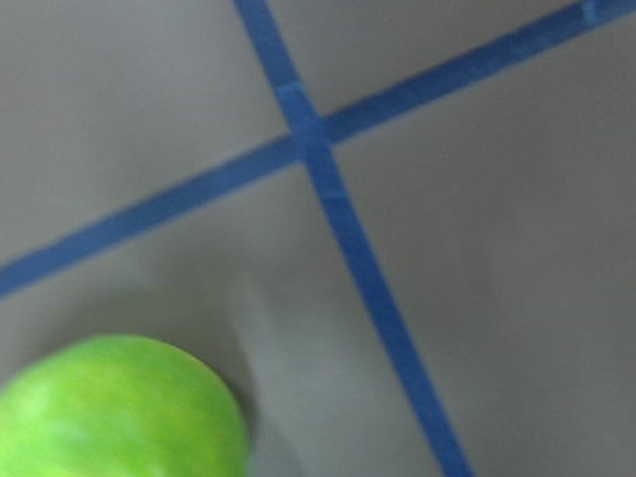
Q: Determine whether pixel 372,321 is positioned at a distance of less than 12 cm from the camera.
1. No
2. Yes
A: 1
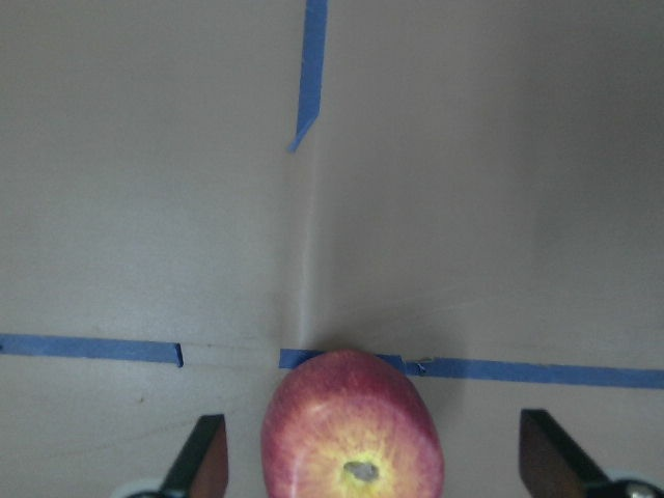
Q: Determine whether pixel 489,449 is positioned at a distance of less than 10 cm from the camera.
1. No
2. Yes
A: 1
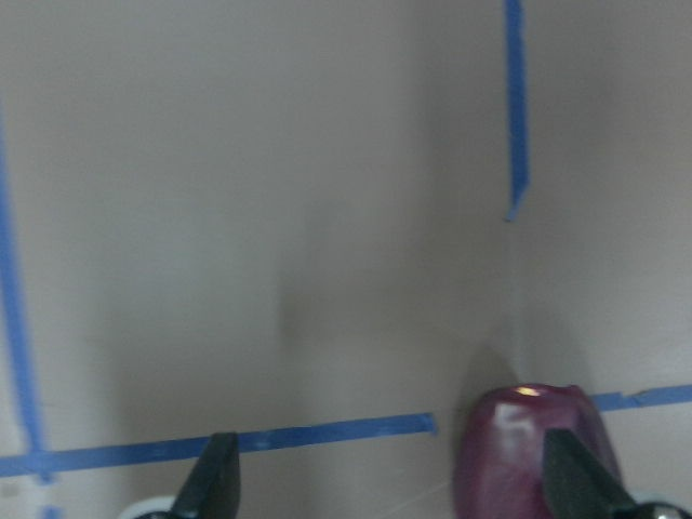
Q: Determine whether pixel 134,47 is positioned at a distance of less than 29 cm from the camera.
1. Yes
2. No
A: 1
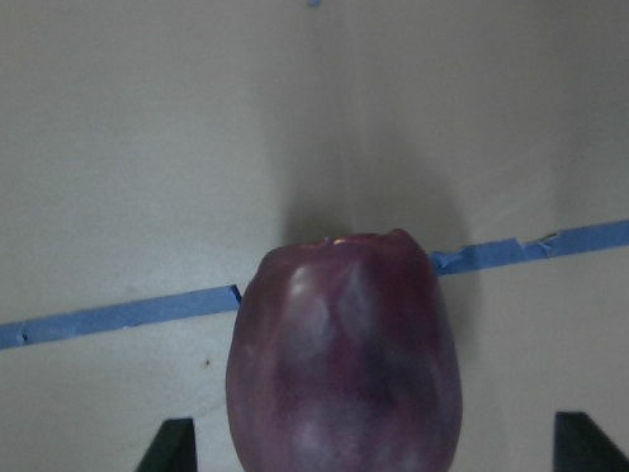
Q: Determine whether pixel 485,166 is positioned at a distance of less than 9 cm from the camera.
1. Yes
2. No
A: 2
